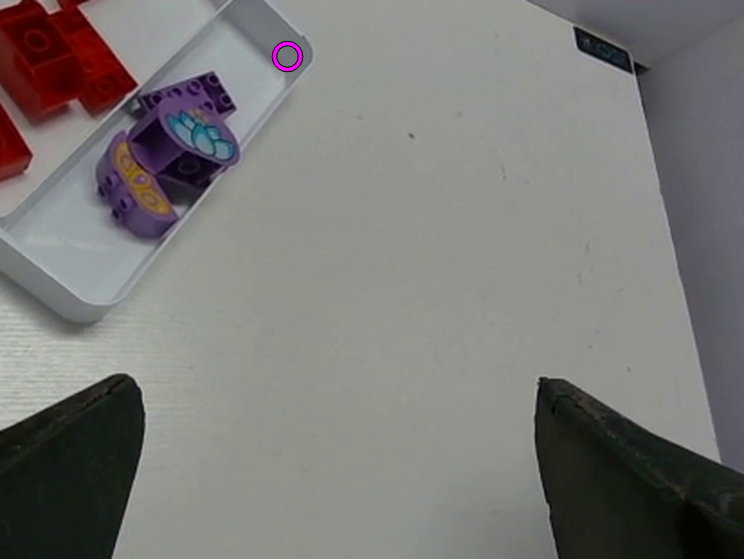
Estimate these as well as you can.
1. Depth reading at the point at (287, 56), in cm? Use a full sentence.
From the lens, the point at (287, 56) is about 54cm away.
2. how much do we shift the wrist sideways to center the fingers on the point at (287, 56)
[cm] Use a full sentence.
Laterally, the point at (287, 56) lies away from the gripper tips by 5cm left.
